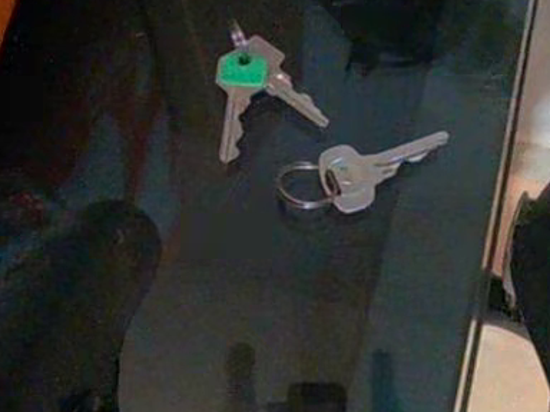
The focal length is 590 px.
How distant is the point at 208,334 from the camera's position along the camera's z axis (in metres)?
0.219

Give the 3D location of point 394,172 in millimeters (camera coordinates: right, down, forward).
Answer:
(49, -14, 236)

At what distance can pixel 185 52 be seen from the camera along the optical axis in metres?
0.257

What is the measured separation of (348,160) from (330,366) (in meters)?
0.080

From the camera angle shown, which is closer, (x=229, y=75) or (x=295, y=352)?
(x=295, y=352)

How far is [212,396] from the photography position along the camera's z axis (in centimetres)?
21.2

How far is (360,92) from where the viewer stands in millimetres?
248

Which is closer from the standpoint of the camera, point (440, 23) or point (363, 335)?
point (363, 335)

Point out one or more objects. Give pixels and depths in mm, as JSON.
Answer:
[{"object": "keys", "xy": [251, 90], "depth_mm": 244}]

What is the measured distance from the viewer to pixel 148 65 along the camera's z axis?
0.256m

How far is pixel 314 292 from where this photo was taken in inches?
8.76

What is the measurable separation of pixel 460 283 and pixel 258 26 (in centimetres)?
14.1

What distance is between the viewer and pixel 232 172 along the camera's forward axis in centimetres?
23.8

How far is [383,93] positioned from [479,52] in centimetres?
4.9

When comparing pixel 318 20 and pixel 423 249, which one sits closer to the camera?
pixel 423 249

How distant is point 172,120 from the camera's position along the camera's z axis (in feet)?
0.808

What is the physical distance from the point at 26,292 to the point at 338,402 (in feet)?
0.534

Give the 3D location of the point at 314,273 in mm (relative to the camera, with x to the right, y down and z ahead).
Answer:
(15, 26, 225)
